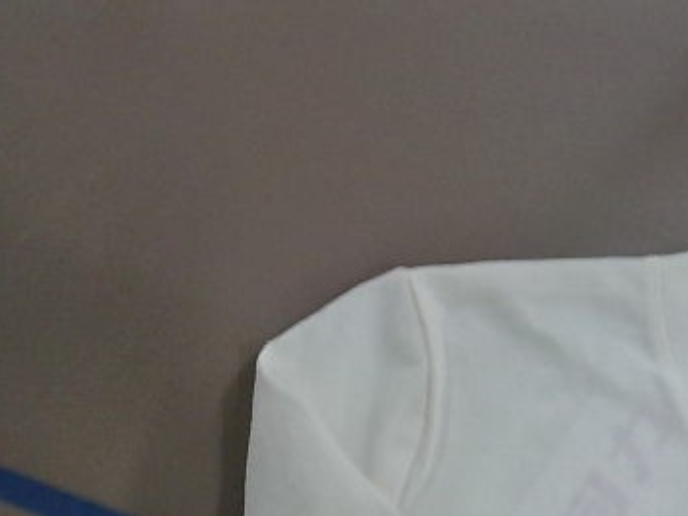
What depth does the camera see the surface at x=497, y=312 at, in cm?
About 35.4 centimetres.
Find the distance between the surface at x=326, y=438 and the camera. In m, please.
About 0.314 metres.
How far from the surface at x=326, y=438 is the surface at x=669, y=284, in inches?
About 6.3 inches.
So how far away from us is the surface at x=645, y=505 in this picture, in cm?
About 33.6 centimetres.
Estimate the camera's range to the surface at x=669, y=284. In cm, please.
About 37.5 centimetres.
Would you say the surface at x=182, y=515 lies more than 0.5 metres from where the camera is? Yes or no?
No.
